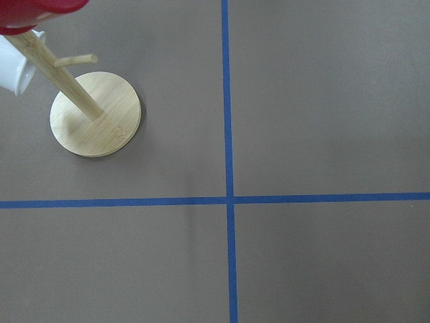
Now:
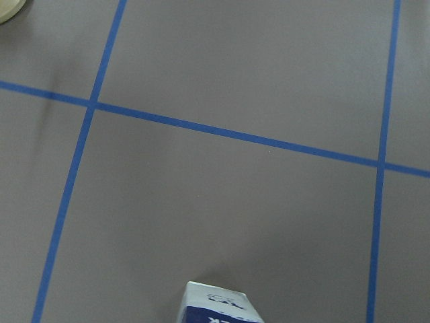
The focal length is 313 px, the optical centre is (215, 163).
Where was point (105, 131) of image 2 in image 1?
[250, 224]
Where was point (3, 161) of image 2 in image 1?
[164, 277]
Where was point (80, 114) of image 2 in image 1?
[222, 211]
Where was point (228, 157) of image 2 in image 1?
[374, 221]
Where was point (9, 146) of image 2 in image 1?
[166, 260]
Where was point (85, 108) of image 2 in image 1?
[225, 205]
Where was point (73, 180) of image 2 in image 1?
[235, 279]
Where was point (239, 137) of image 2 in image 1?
[378, 198]
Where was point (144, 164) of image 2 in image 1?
[296, 248]
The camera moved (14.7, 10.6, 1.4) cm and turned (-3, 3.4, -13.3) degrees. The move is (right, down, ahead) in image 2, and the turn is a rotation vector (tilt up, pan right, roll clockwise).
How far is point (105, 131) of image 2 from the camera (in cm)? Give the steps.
Match in image 1: (250, 224)
Lens distortion: small
Corrected for the turn = (250, 224) rotated by (3, -3.4, 13.3) degrees = (218, 211)
Shift in x = 218 - 105 = 113 px
Pixels from centre = 218 - 215 = 3 px
Depth = (focal length * move right - pixels from centre * move ahead) / shift = (313 * 14.7 - 3 * 1.4) / 113 = (4601.1 - 4.2) / 113 = 4596.9 / 113 = 40.7 cm
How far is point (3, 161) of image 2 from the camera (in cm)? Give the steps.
Match in image 1: (164, 277)
Lens distortion: small
Corrected for the turn = (164, 277) rotated by (3, -3.4, 13.3) degrees = (123, 244)
Shift in x = 123 - 3 = 120 px
Pixels from centre = 123 - 215 = -92 px
Depth = (focal length * move right - pixels from centre * move ahead) / shift = (313 * 14.7 - (-92) * 1.4) / 120 = (4601.1 - (-128.8)) / 120 = 4729.9 / 120 = 39.4 cm
